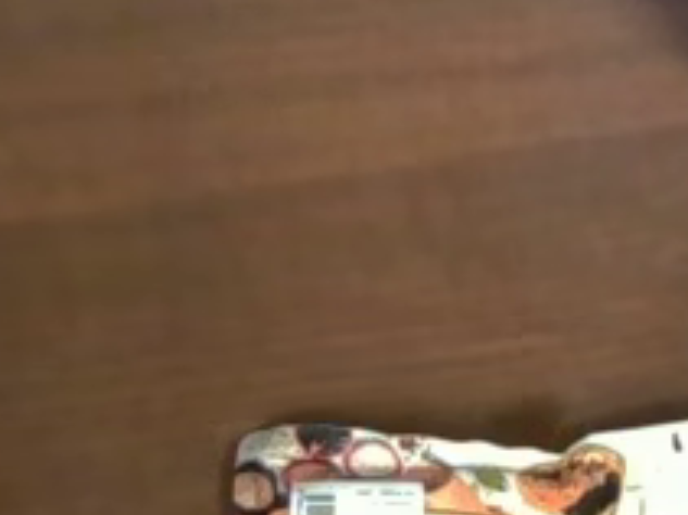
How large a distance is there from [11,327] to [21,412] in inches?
1.39

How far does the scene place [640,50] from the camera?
0.472 metres

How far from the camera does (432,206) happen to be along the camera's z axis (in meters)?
0.452

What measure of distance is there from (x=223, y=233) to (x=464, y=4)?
15.1 cm

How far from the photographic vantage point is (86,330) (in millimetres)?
438

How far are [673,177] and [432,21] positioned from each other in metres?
0.128

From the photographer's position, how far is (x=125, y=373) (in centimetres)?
43.3

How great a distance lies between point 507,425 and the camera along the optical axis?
425 mm

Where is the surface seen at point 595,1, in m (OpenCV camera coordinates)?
(0.115, -0.117, 0.479)

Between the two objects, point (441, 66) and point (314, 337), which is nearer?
point (314, 337)

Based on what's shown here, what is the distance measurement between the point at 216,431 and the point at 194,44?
0.561 ft

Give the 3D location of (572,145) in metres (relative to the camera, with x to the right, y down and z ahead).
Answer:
(0.101, -0.049, 0.459)

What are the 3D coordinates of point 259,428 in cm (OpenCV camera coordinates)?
(-3.3, 6.9, 42.6)

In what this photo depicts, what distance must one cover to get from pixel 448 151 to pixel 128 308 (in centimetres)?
15.0

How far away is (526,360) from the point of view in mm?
432

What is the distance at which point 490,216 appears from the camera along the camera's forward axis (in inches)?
17.72

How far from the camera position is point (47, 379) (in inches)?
17.04

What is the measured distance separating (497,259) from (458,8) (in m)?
0.119

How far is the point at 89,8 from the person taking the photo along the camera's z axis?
0.480 m
